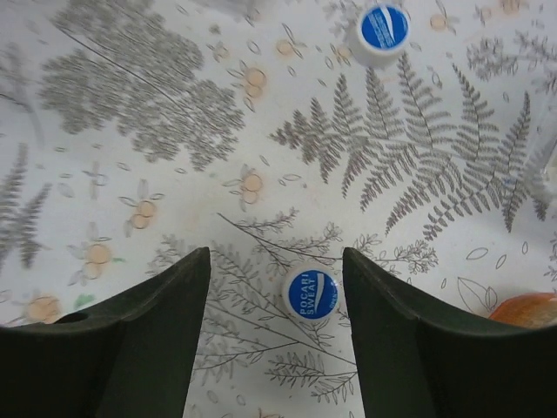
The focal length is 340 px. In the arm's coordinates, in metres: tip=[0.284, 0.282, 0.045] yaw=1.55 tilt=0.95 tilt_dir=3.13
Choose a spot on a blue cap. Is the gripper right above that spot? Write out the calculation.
Blue cap: at (384, 28)
Where the gripper would land: (277, 253)
Error right in the image ≈ 0.057 m
Error up in the image ≈ 0.118 m
Image right, in the arm's axes = (cos(yaw), sin(yaw)) = (cos(1.55), sin(1.55)) = (0.021, 1.000)
Image up, in the arm's axes = (-sin(yaw), cos(yaw)) = (-1.000, 0.021)
Move = error right × image right + error up × image up = 0.057 × (0.021, 1.000) + 0.118 × (-1.000, 0.021) = (-0.117, 0.059) m
Goal = tip + move = (0.284, 0.282) + (-0.117, 0.059) = (0.167, 0.341) m
Length of the move = √((-0.117)² + 0.059²) = 0.131 m
Lined up (within 0.02 m)? 0.131 ≥ 0.02, so no
